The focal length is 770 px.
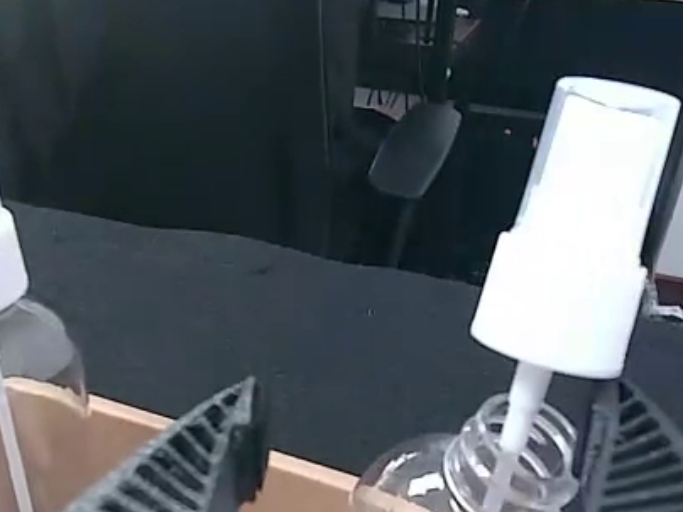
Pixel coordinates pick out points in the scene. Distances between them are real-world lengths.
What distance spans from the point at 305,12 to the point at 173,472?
1.432 ft

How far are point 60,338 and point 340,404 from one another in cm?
12.2

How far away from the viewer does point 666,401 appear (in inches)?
10.72

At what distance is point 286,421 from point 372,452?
0.107 feet

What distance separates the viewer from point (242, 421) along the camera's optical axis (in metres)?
0.113

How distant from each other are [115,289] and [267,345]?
7.8 centimetres

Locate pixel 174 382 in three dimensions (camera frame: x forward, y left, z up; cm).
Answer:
(28.4, 6.2, -4.7)

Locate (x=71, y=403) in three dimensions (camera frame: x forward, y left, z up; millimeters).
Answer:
(184, 65, -35)

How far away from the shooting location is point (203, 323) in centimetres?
31.2

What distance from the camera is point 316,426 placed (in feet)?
0.871

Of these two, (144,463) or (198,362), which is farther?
(198,362)

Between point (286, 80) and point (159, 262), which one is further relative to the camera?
point (286, 80)

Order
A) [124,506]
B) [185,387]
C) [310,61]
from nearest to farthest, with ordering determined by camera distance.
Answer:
[124,506] → [185,387] → [310,61]

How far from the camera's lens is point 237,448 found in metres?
0.112

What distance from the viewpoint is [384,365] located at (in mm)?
290

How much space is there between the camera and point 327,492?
7.41 inches

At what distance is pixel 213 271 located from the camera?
1.116ft
